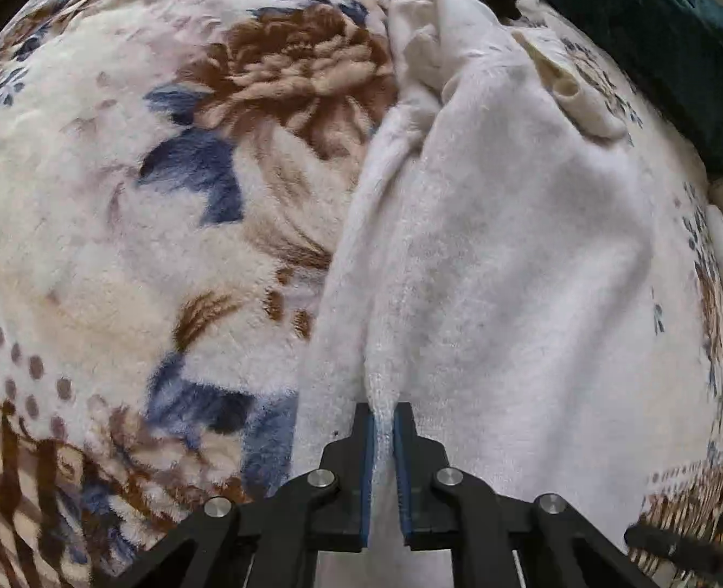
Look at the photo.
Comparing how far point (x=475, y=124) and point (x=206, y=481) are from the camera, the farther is point (x=475, y=124).
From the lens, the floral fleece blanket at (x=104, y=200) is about 4.7 inches away.
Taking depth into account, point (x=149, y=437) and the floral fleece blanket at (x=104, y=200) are 4.4 inches apart.
